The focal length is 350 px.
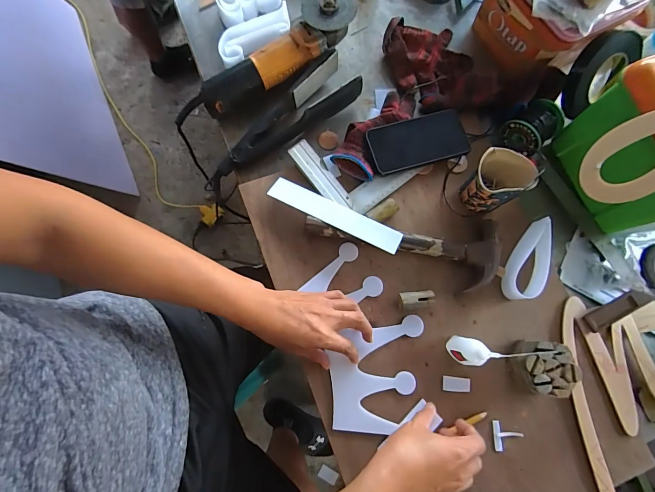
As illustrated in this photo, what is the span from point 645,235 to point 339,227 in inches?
20.02

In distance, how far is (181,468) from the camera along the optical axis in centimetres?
41.6

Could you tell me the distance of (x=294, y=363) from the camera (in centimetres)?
114.9

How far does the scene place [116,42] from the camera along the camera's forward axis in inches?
54.65

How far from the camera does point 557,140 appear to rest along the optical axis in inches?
23.26

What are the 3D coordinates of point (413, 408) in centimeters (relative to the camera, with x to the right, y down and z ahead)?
(12.0, 22.6, 48.9)

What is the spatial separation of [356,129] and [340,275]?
0.773 feet

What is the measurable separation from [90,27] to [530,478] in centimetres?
195.0

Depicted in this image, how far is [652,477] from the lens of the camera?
3.435 feet

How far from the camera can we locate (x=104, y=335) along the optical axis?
0.39m

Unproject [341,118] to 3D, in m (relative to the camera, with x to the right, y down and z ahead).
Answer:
(0.025, -0.228, 0.625)

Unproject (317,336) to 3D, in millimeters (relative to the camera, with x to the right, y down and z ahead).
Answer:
(-13, 112, 433)

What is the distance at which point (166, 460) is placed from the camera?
0.41m

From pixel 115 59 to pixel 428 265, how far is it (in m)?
1.52

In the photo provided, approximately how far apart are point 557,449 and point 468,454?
0.21m

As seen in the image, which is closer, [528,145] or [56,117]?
[528,145]

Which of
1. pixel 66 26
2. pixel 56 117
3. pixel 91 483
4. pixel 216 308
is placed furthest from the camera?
pixel 66 26

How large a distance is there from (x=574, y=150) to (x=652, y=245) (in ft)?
0.66

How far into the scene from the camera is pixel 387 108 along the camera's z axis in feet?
1.91

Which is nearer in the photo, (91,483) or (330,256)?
(91,483)

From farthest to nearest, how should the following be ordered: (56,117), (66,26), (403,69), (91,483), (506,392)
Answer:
(66,26)
(56,117)
(403,69)
(506,392)
(91,483)

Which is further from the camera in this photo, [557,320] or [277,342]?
[557,320]

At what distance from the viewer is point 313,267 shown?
0.53m
